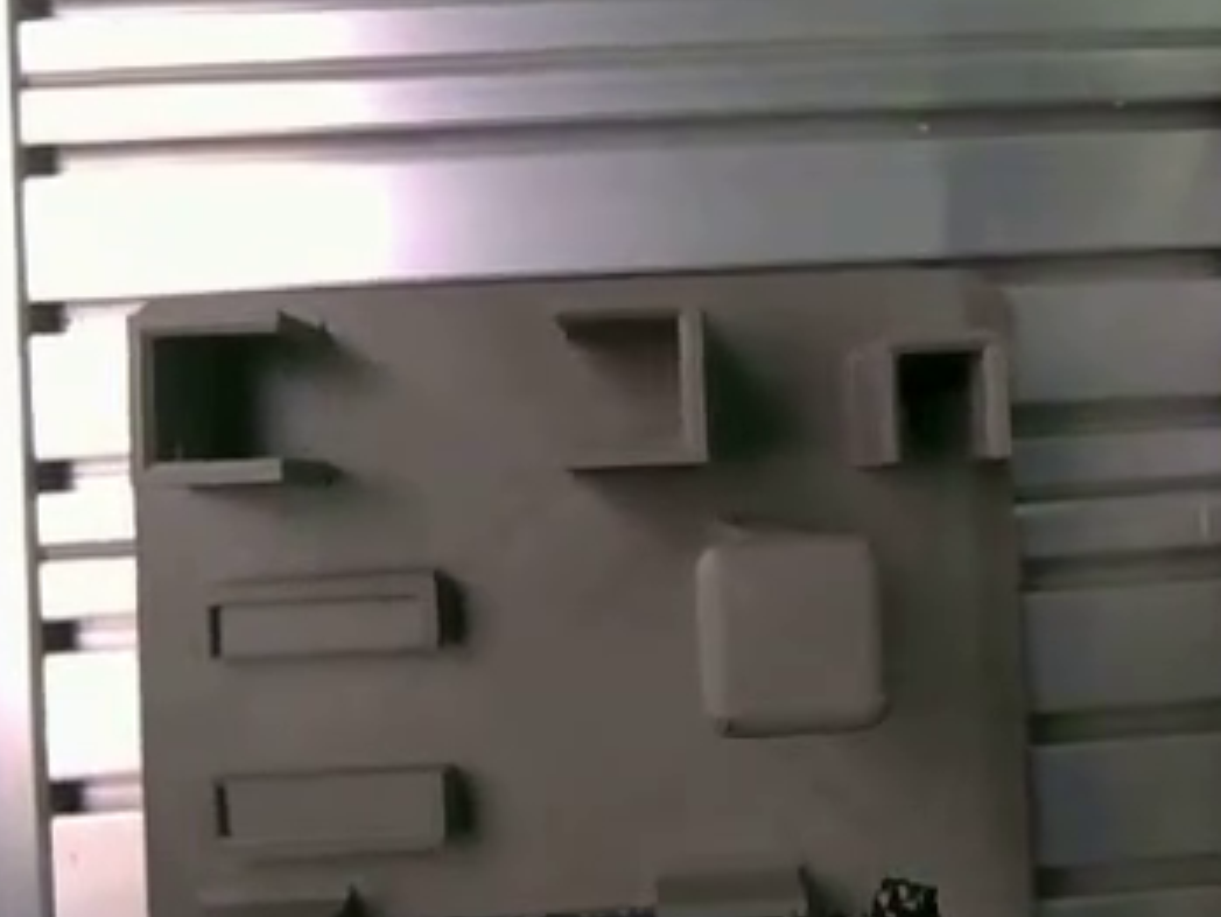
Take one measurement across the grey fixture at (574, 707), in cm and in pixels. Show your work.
True span ≈ 21.9 cm
Opposite edges: (141, 726), (1025, 688)
Span in the image = √((1025 - 141)² + (726 - 688)²) = 885 px
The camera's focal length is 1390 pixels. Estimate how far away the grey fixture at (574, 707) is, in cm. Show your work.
Distance = focal length · true span / span in the image = 1390 · 21.9 / 885 = 34.4 cm
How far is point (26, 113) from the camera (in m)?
0.35
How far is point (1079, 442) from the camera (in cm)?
36.1
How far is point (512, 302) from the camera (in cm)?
34.4
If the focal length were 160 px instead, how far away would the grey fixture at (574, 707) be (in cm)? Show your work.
Distance = focal length · true span / span in the image = 160 · 21.9 / 885 = 4.0 cm
